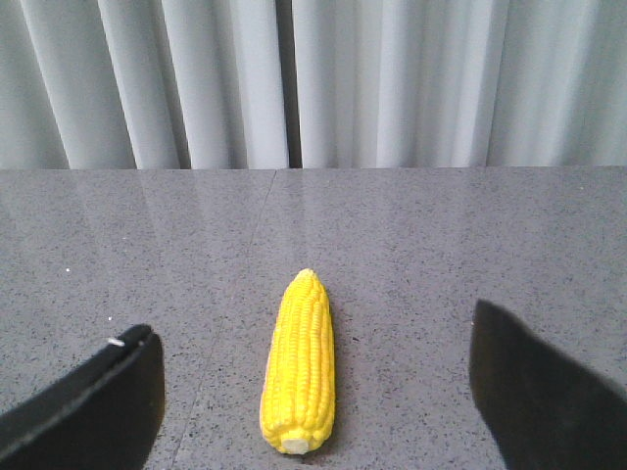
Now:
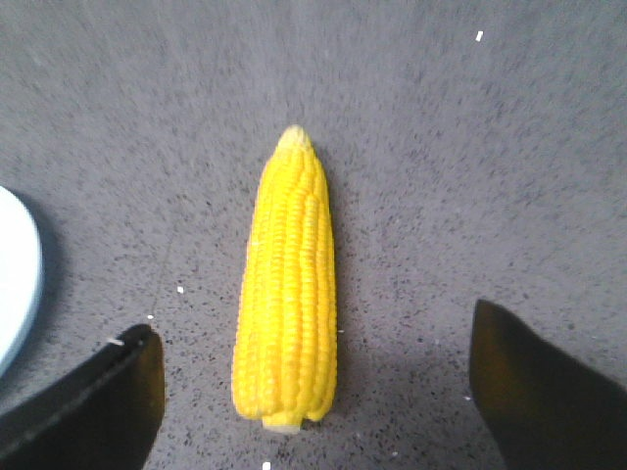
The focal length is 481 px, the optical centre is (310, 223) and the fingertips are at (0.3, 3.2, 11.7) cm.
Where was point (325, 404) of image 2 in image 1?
[327, 425]
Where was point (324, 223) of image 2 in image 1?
[327, 319]
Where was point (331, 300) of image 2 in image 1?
[331, 364]
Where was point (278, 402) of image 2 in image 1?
[294, 417]
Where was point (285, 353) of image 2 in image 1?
[299, 385]
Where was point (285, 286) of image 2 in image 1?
[299, 348]
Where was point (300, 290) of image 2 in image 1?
[309, 351]
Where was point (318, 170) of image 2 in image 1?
[323, 290]
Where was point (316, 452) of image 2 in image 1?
out of view
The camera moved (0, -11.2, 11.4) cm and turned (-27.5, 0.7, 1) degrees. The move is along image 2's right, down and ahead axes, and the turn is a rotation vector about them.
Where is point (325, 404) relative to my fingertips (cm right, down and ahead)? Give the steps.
Same point in image 1: (327, 425)
Lens distortion: small
Corrected for the turn = (327, 425) rotated by (27.5, -0.7, -1) degrees = (321, 183)
Disparity in y = 183 - 404 = -221 px
Pixels from centre = 183 - 223 = -40 px
Depth = (focal length × move down - pixels from centre × move ahead) / disparity = (481 × (-11.2) - (-40) × 11.4) / (-221) = (-5387.2 - (-456)) / (-221) = -4931.2 / (-221) = 22.3 cm
Right of the camera = (x - centre x) × depth / focal length = (325 - 310) × 22.3 / 481 = 0.7 cm
Down from the camera = (y - centre y) × depth / focal length = (404 - 223) × 22.3 / 481 = 8.4 cm
From the fingertips = (right, down, depth) - fingertips = (0.7, 8.4, 22.3) - (0.3, 3.2, 11.7) = (0.4, 5.2, 10.6) cm
Would closing now pinch that exact spot? no
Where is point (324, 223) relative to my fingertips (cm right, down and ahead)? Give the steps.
Same point in image 1: (327, 319)
Lens distortion: small
Corrected for the turn = (327, 319) rotated by (27.5, -0.7, -1) degrees = (321, 83)
Disparity in y = 83 - 223 = -140 px
Pixels from centre = 83 - 223 = -140 px
Depth = (focal length × move down - pixels from centre × move ahead) / disparity = (481 × (-11.2) - (-140) × 11.4) / (-140) = (-5387.2 - (-1596)) / (-140) = -3791.2 / (-140) = 27.1 cm
Right of the camera = (x - centre x) × depth / focal length = (324 - 310) × 27.1 / 481 = 0.8 cm
Down from the camera = (y - centre y) × depth / focal length = (223 - 223) × 27.1 / 481 = 0.0 cm
From the fingertips = (right, down, depth) - fingertips = (0.8, 0.0, 27.1) - (0.3, 3.2, 11.7) = (0.5, -3.2, 15.4) cm
Would closing now pinch that exact spot? no
